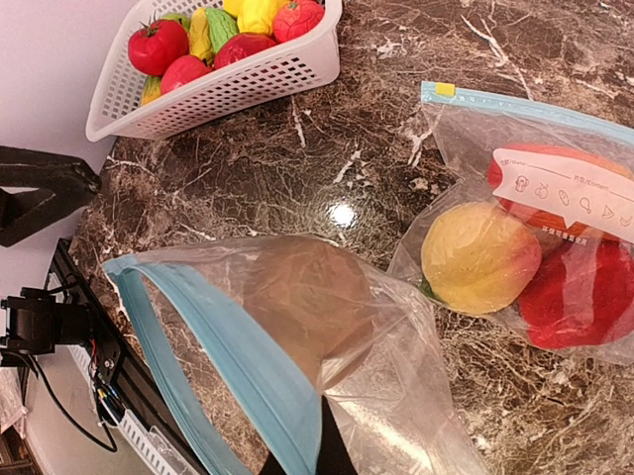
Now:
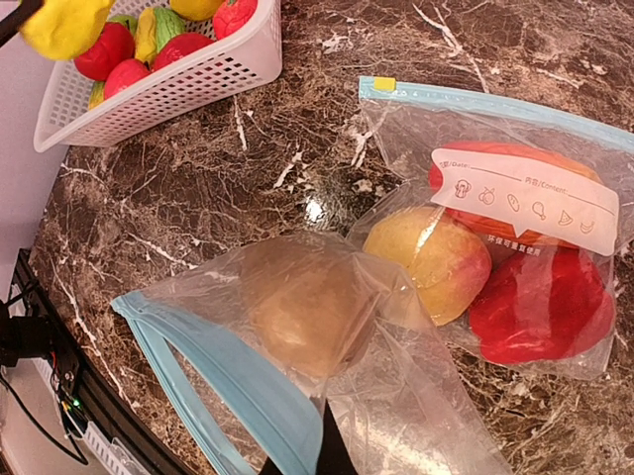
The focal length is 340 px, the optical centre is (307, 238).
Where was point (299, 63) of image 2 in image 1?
[355, 67]
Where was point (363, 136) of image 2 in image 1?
[418, 137]
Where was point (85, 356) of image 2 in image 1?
[127, 344]
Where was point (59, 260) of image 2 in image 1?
[104, 250]
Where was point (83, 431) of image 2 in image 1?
[119, 420]
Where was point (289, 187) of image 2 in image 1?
[348, 183]
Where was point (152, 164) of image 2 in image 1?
[206, 158]
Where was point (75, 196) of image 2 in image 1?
[123, 187]
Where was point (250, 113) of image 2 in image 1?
[308, 112]
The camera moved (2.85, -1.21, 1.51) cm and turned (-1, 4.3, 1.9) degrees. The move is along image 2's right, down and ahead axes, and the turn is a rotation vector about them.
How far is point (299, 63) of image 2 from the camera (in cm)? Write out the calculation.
Same point in image 1: (355, 67)
Lens distortion: too large to triangulate
Depth ≈ 31.3 cm
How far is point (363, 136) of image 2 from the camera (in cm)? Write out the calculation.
Same point in image 1: (418, 137)
Lens distortion: too large to triangulate
Depth ≈ 27.6 cm
